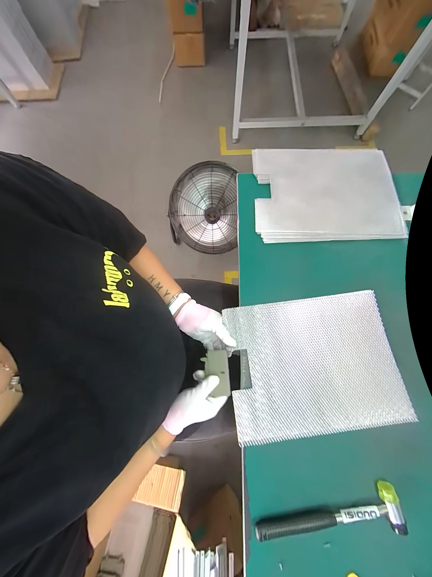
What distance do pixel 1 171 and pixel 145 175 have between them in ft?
6.015

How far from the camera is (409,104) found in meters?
1.402

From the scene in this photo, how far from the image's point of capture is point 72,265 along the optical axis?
0.656ft

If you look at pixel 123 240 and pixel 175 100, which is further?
pixel 175 100

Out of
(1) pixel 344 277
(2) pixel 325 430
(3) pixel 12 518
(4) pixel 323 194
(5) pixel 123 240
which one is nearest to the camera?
(3) pixel 12 518

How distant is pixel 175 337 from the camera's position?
0.330m

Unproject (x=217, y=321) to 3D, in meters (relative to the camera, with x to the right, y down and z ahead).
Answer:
(0.003, 0.069, 0.400)

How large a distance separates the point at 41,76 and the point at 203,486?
299.2cm

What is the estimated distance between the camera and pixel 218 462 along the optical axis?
0.970 metres

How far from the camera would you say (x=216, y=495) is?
89.3cm

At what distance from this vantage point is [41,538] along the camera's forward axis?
159 millimetres

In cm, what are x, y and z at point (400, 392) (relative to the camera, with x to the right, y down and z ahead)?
(35.2, 19.8, 36.4)

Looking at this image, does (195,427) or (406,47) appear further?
(406,47)

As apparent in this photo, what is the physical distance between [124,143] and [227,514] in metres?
2.446

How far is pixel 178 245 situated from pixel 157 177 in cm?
89.2

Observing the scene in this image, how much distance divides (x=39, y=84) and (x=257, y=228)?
7.726ft

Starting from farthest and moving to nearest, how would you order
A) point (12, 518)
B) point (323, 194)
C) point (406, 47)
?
point (406, 47)
point (323, 194)
point (12, 518)

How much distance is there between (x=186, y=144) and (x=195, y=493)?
7.634 ft

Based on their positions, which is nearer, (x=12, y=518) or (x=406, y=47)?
(x=12, y=518)

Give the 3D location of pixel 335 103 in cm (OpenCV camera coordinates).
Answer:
(98.6, -152.6, 157.2)

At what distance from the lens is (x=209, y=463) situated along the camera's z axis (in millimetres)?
981

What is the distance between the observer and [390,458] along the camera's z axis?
0.434m

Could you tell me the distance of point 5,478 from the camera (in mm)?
149
